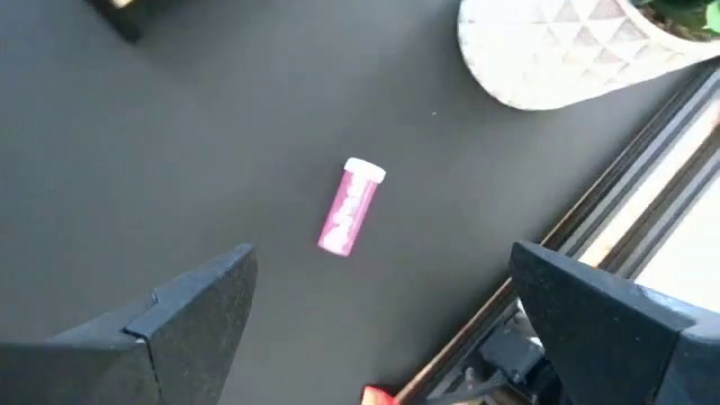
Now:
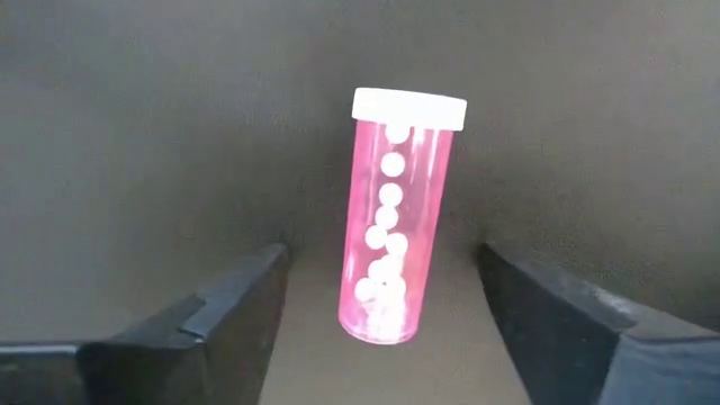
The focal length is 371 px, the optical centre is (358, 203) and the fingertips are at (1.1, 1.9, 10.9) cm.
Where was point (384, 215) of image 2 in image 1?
[344, 209]
